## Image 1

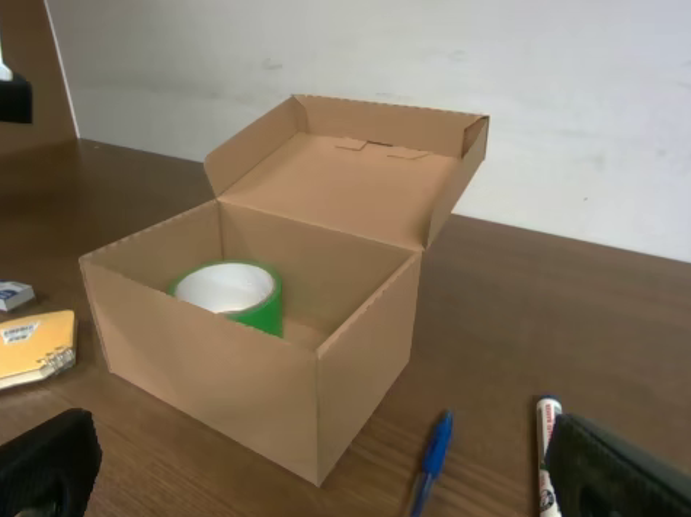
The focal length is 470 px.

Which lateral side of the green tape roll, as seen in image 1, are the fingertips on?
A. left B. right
B

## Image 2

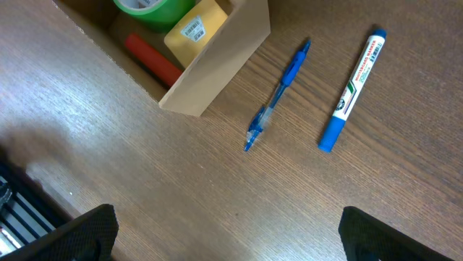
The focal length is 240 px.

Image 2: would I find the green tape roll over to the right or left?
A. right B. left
B

